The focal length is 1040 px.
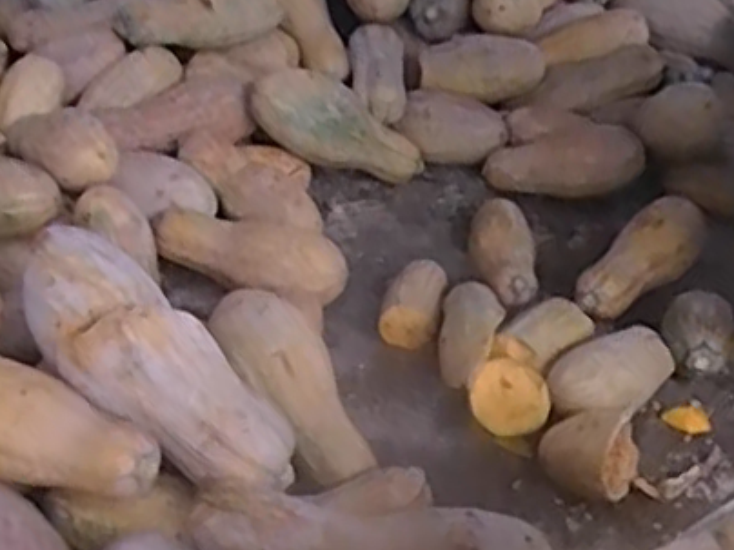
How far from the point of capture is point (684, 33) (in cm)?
232.2

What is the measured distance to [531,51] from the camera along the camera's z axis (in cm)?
206.0

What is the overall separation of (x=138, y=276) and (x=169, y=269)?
1.559ft

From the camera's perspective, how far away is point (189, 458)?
3.544 ft

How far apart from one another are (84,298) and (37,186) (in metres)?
0.480

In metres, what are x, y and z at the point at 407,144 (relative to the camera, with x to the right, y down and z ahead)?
(0.077, -0.247, 1.982)

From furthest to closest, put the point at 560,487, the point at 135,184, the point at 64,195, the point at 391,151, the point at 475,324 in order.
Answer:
the point at 391,151 → the point at 135,184 → the point at 64,195 → the point at 475,324 → the point at 560,487

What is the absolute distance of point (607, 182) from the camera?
6.230 feet

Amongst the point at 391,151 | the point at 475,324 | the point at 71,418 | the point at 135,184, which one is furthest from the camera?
the point at 391,151

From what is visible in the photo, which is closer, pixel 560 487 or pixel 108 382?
pixel 108 382

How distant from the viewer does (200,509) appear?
0.991 m

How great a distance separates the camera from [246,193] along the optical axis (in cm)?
168.4

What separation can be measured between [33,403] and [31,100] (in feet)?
3.139

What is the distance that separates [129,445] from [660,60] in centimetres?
149.4

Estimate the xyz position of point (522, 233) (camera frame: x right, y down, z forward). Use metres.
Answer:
(0.238, -0.064, 1.615)

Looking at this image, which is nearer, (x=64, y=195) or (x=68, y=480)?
(x=68, y=480)

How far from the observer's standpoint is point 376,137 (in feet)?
6.197

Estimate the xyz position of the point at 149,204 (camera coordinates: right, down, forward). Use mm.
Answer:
(-346, -113, 1645)

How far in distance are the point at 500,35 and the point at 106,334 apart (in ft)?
4.120

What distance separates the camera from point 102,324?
1.100 m

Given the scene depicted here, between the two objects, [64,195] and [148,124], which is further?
[148,124]

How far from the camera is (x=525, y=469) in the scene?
4.304ft

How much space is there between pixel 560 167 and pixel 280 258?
0.640m
